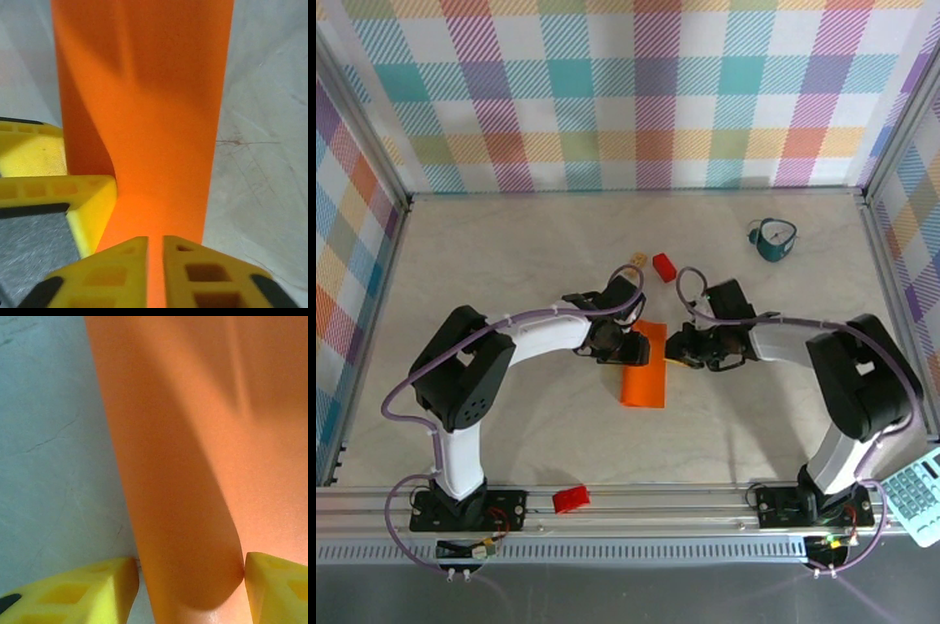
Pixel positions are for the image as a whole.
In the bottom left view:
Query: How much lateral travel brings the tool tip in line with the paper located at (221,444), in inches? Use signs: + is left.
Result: -0.5
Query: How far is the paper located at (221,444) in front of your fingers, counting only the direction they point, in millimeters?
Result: 15
